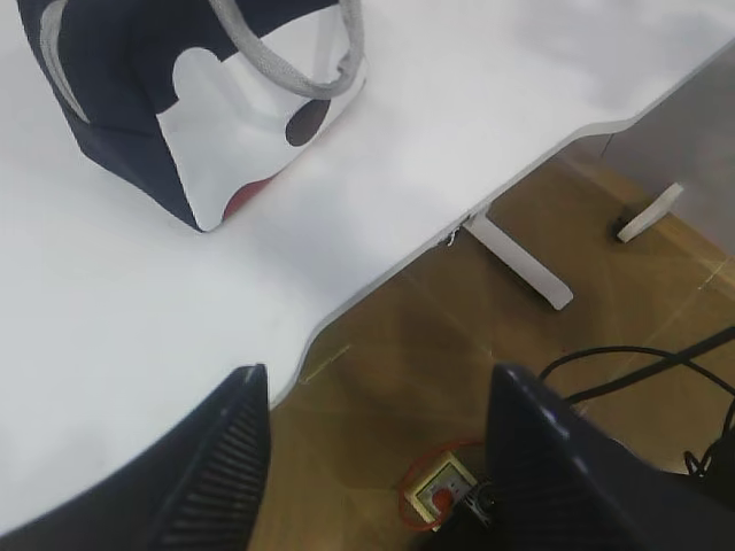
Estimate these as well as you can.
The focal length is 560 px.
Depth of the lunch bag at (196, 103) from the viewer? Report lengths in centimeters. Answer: Looks like 37 centimeters.
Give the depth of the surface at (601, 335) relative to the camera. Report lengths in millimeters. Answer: The depth is 1236 millimeters.
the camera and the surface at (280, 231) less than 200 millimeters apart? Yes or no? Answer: no
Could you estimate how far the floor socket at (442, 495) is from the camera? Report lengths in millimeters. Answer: Close to 1044 millimeters.
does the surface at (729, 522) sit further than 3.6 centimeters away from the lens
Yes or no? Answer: yes
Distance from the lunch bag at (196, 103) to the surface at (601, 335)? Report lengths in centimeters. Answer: Estimated: 110 centimeters.
